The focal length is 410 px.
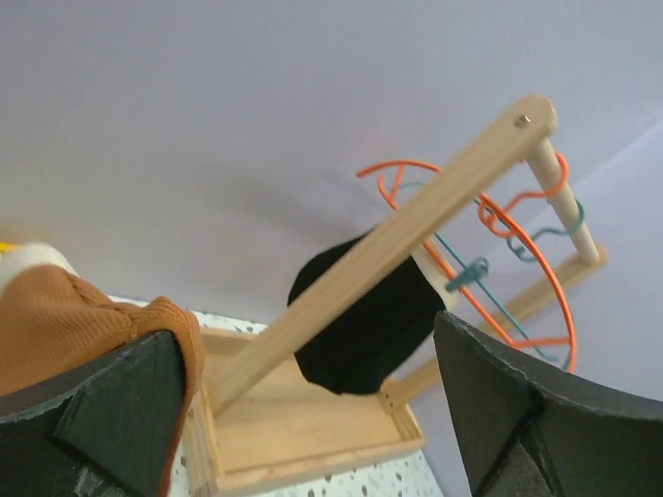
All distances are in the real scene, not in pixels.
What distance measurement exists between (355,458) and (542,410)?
0.698m

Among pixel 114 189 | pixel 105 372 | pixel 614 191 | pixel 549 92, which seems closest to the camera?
pixel 105 372

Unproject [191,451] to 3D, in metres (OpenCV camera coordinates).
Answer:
(-0.191, 0.260, 0.520)

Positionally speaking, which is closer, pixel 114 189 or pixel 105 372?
pixel 105 372

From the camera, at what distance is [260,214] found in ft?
2.006

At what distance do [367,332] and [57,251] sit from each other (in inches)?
16.18

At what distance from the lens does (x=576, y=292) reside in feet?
2.823

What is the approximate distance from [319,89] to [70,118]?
0.272 meters

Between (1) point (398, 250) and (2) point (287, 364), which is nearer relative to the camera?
(1) point (398, 250)

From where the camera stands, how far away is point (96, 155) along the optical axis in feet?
1.469

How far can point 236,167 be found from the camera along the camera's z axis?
0.532m

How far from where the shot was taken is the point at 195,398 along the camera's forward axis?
1.778 feet

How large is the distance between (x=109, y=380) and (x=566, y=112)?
2.718ft

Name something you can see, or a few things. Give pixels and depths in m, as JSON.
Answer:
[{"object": "small clip", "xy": [466, 274], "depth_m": 0.486}]

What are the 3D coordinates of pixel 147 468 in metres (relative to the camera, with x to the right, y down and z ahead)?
(-0.051, 0.058, 0.107)

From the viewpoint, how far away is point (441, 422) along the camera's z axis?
3.159ft

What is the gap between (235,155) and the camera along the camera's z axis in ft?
1.704

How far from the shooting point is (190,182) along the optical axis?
0.522 metres
